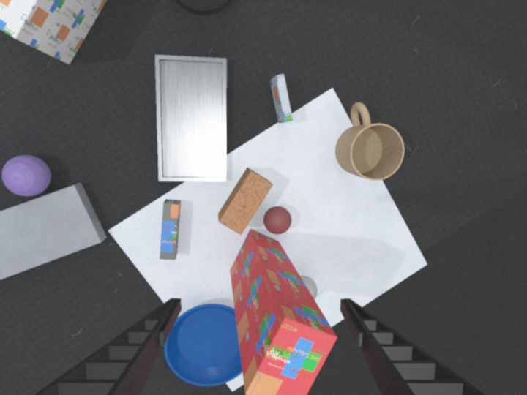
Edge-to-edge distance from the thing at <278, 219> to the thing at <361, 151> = 100 millimeters
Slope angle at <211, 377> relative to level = 58 degrees
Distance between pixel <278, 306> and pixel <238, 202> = 190 millimeters
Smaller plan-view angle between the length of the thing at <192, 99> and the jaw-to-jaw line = 89 degrees
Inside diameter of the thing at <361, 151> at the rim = 69 millimeters
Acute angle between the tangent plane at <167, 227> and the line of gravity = 90 degrees
